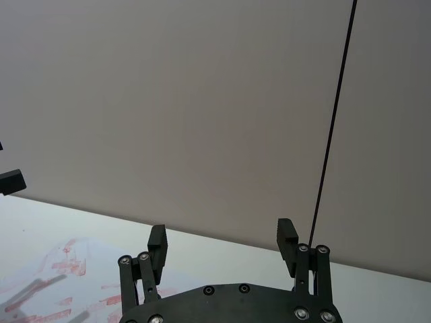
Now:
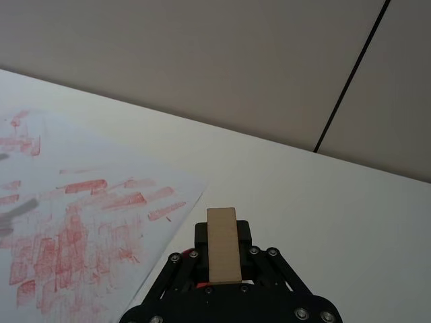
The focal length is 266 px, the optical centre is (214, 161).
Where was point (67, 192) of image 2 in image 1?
[108, 304]
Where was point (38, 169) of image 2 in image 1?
[85, 287]
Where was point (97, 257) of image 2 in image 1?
out of view
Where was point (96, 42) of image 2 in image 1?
[130, 184]
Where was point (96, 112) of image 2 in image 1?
[127, 235]
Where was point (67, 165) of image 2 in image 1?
[106, 281]
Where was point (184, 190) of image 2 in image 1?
hidden
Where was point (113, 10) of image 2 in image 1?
[144, 164]
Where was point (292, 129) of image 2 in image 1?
hidden
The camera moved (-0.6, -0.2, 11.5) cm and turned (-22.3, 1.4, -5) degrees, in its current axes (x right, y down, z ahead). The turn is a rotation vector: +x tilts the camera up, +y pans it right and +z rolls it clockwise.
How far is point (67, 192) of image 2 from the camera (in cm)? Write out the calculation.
In image 1: (108, 304)
Lens distortion: small
Corrected for the turn = (108, 304) rotated by (22.3, -1.4, 5) degrees = (106, 181)
Parallax in x = 106 - 67 = 39 px
Pixels from centre = 106 - 214 = -108 px
Depth = (focal length * move right - pixels from centre * move ahead) / parallax = (266 * (-0.6) - (-108) * 11.5) / 39 = (-159.6 - (-1242)) / 39 = 1082.4 / 39 = 27.8 cm
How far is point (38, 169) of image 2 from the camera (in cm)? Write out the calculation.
In image 1: (85, 287)
Lens distortion: small
Corrected for the turn = (85, 287) rotated by (22.3, -1.4, 5) degrees = (83, 165)
Parallax in x = 83 - 38 = 45 px
Pixels from centre = 83 - 214 = -131 px
Depth = (focal length * move right - pixels from centre * move ahead) / parallax = (266 * (-0.6) - (-131) * 11.5) / 45 = (-159.6 - (-1506.5)) / 45 = 1346.9 / 45 = 29.9 cm
